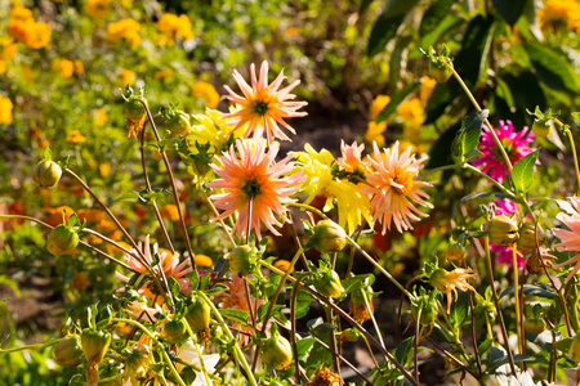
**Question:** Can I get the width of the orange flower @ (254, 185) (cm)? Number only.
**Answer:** 9.1

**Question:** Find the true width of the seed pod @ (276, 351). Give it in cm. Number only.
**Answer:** 3.1

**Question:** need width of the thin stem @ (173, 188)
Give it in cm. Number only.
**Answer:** 0.4

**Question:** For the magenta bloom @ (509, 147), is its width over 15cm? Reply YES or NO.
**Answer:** NO

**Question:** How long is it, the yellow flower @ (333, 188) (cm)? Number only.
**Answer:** 9.9

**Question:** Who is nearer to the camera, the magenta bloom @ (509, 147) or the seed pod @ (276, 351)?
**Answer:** seed pod

